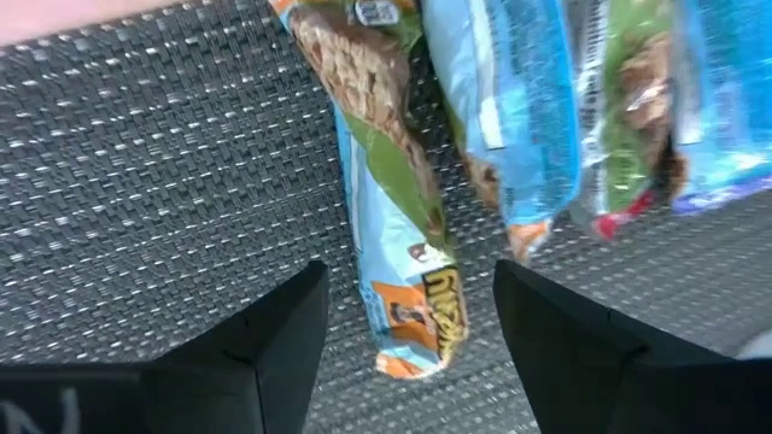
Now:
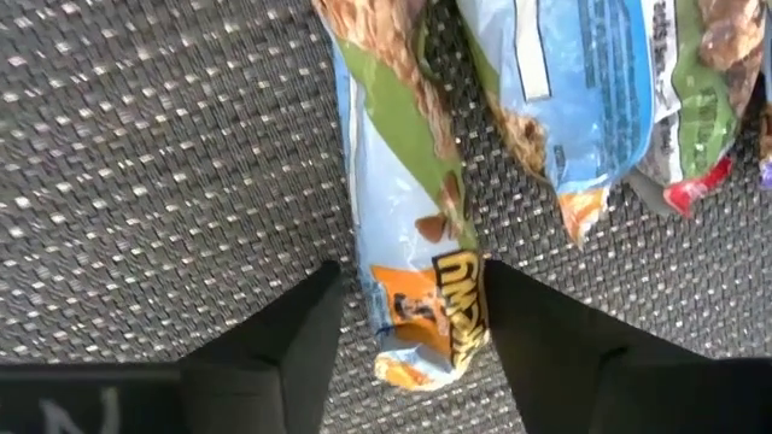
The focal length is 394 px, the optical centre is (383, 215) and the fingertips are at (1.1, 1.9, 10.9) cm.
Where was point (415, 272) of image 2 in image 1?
[408, 287]
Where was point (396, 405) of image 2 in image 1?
[377, 392]
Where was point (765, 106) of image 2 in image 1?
[671, 155]
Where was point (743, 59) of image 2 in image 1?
[653, 121]
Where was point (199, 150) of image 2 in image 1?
[216, 178]
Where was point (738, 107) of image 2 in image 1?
[649, 158]
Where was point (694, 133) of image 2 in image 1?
[616, 176]
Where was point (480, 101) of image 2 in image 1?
[450, 143]
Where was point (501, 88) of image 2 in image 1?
[466, 138]
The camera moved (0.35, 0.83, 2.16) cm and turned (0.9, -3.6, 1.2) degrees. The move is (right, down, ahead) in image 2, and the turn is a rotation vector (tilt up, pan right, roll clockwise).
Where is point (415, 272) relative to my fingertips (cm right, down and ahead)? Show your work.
Match in image 1: (408, 287)
Lens distortion: small
With the camera's turn undone = (408, 287) rotated by (-0.9, 3.6, -1.2) degrees = (435, 293)
Parallax in y = 293 - 272 = 21 px
Pixels from centre = 293 - 215 = 78 px
Depth = (focal length * move down - pixels from centre * move ahead) / parallax = (394 * 0.83 - 78 * 2.16) / 21 = (327.02 - 168.48) / 21 = 158.54 / 21 = 7.5 cm
Right of the camera = (x - centre x) * depth / focal length = (415 - 383) * 7.5 / 394 = 0.6 cm
Down from the camera = (y - centre y) * depth / focal length = (272 - 215) * 7.5 / 394 = 1.1 cm
From the fingertips = (right, down, depth) - fingertips = (0.6, 1.1, 7.5) - (1.1, 1.9, 10.9) = (-0.5, -0.8, -3.4) cm
Would closing now pinch that exact spot? no
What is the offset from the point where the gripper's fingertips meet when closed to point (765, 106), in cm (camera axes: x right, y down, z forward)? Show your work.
Match in image 1: (671, 155)
Lens distortion: small
With the camera's turn undone = (671, 155) rotated by (-0.9, 3.6, -1.2) degrees = (709, 152)
Parallax in x = 709 - 765 = -56 px
Pixels from centre = 709 - 383 = 326 px
Depth = (focal length * move right - pixels from centre * move ahead) / parallax = (394 * 0.35 - 326 * 2.16) / (-56) = (137.9 - 704.16) / (-56) = -566.26 / (-56) = 10.1 cm
Right of the camera = (x - centre x) * depth / focal length = (765 - 383) * 10.1 / 394 = 9.8 cm
Down from the camera = (y - centre y) * depth / focal length = (106 - 215) * 10.1 / 394 = -2.8 cm
From the fingertips = (right, down, depth) - fingertips = (9.8, -2.8, 10.1) - (1.1, 1.9, 10.9) = (8.7, -4.7, -0.8) cm
Would closing now pinch that exact spot? no
